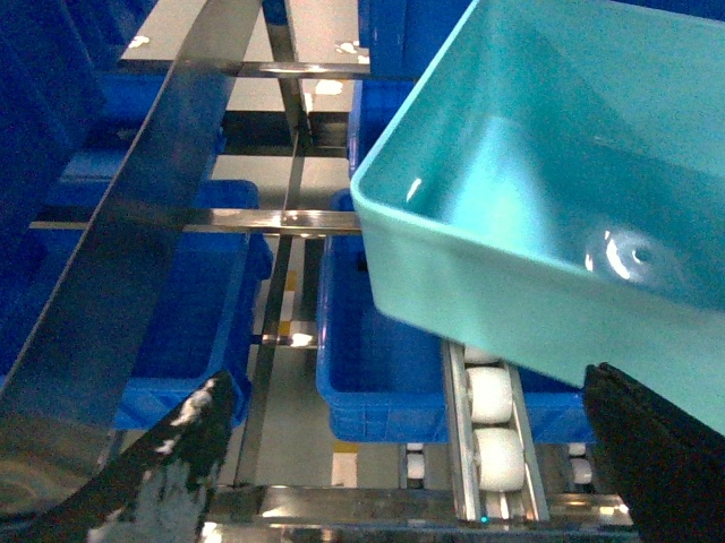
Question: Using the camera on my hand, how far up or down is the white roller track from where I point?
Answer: down by 11.3 cm

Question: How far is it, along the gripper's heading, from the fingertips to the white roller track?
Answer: 10.3 cm

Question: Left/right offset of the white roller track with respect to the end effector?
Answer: right by 5.5 cm

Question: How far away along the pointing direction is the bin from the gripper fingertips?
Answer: 25.0 cm

